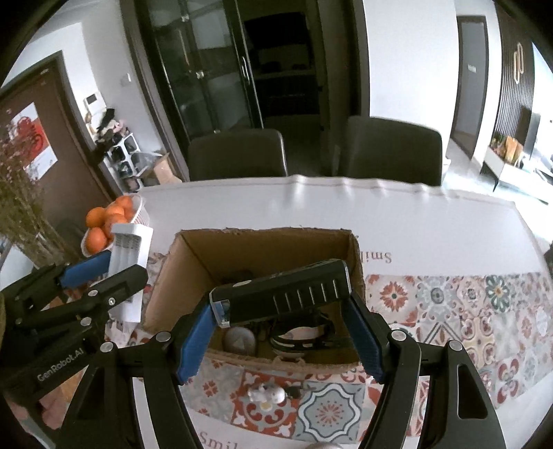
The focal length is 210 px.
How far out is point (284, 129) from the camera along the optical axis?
2.563 metres

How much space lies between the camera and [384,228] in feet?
1.370

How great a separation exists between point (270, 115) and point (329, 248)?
3.147 meters

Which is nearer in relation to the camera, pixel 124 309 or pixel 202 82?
pixel 124 309

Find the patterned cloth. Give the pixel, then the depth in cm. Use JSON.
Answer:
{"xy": [449, 311], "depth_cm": 27.2}

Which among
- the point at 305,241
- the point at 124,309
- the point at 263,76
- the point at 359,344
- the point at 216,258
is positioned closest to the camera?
the point at 359,344

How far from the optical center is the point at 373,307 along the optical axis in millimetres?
314

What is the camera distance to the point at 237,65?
1.031m

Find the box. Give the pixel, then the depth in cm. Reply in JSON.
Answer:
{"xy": [194, 276], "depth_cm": 30.6}

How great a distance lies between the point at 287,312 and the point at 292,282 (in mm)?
16

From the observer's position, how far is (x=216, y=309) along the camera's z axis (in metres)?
0.102

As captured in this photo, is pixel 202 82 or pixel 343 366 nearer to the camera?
pixel 343 366

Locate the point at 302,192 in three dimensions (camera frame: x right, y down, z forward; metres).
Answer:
(0.057, -0.116, 0.534)

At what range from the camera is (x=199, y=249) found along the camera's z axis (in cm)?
29.9

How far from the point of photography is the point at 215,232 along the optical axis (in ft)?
0.863

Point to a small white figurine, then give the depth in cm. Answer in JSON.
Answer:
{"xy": [266, 394], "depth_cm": 23.2}

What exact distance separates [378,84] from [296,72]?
1919 millimetres

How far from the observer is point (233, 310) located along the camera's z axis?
10.3 cm

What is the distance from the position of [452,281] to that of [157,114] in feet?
6.284

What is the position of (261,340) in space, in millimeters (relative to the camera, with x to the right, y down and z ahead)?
(-29, 159, 302)
